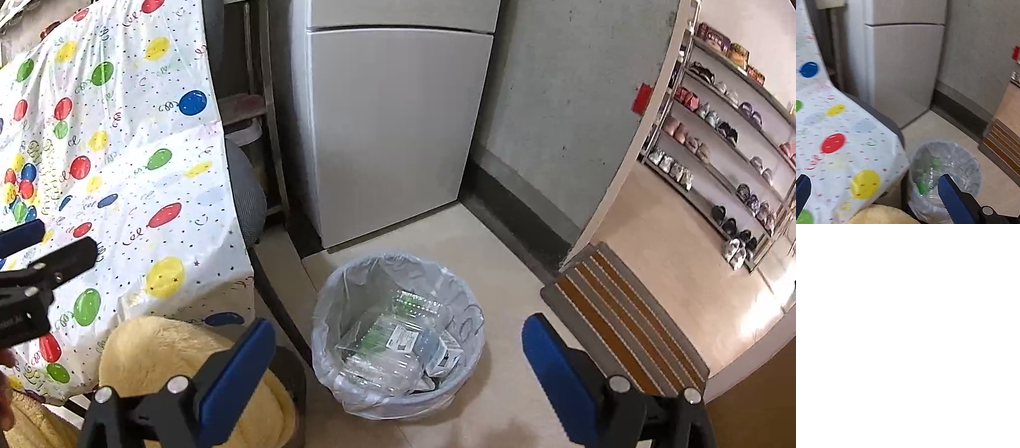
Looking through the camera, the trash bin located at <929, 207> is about thirty-seven centimetres away.
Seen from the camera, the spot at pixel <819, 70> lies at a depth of thirty-nine centimetres.
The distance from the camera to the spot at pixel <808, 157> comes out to twenty-three centimetres.
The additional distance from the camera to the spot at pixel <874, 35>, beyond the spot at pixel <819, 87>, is eight centimetres.
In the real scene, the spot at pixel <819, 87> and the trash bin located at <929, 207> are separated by forty-five centimetres, point to point.
